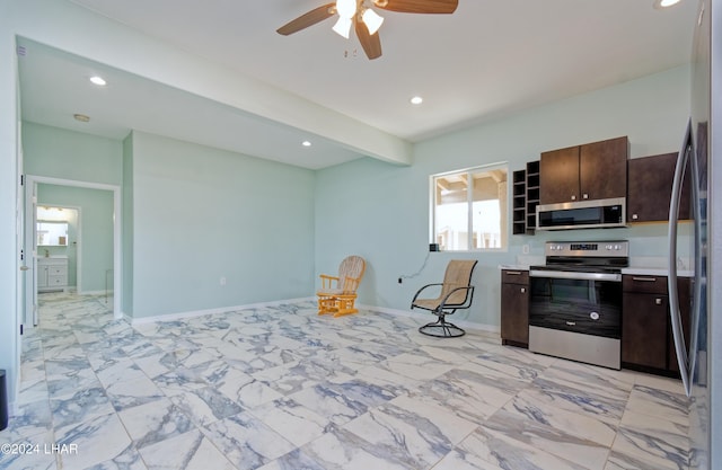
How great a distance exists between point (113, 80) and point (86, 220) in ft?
19.4

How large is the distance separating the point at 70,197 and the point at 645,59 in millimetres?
10118

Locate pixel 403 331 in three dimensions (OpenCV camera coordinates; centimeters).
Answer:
(55, 125, 431)

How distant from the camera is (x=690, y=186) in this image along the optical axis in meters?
1.30

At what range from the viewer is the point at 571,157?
11.4 feet

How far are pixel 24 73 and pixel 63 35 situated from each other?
1502mm

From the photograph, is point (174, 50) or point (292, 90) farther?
point (292, 90)

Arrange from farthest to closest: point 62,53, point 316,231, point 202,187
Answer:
1. point 316,231
2. point 202,187
3. point 62,53

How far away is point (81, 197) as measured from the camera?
759 centimetres

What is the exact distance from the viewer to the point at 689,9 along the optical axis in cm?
236

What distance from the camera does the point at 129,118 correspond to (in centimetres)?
430

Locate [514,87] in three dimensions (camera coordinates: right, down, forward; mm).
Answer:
(1613, -1548, 3498)

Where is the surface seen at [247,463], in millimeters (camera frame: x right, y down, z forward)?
(-575, 1161, 1692)

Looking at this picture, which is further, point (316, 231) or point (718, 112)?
point (316, 231)

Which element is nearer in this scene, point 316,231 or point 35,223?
point 35,223

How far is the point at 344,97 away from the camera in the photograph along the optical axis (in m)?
3.79

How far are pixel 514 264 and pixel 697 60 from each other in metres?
3.09

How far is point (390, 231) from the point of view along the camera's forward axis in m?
5.59

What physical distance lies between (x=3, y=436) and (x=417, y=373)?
108 inches

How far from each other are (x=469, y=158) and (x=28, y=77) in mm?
4981

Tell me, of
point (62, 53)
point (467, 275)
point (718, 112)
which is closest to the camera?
point (718, 112)

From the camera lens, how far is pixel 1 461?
1.71 metres

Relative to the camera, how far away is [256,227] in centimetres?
611
